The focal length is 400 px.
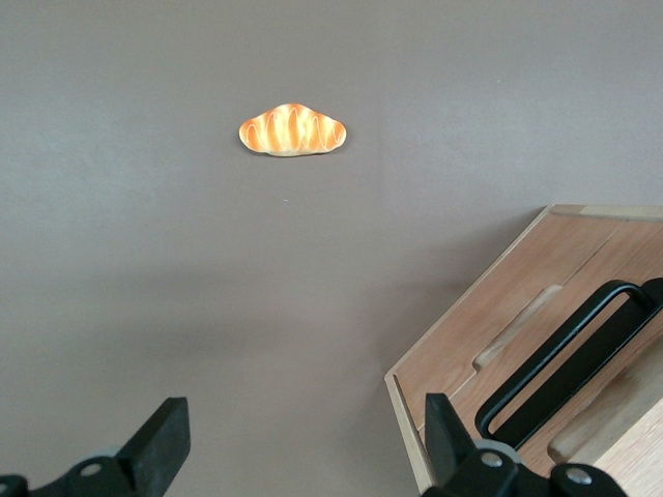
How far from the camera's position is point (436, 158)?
529 mm

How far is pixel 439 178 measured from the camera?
1.748 feet

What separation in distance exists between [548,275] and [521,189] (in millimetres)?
160

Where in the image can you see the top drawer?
(539, 347)

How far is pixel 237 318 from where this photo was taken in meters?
0.555

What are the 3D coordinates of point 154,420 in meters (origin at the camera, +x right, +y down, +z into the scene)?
(-0.057, 0.053, 0.127)

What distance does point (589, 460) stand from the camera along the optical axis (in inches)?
10.09

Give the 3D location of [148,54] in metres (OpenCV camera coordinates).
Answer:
(-0.233, -0.251, 0.500)

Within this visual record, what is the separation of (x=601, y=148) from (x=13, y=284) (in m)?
0.810

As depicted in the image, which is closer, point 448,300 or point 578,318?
point 578,318

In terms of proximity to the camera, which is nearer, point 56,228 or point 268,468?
point 56,228

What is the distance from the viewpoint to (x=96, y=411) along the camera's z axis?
1.873 feet

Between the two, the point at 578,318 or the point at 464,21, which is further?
the point at 464,21

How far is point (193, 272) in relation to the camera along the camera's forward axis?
54.3 cm

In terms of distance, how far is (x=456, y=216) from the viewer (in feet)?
1.775

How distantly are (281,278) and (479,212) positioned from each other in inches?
11.09

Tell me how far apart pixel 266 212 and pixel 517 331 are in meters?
0.331

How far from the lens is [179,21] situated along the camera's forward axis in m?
0.495
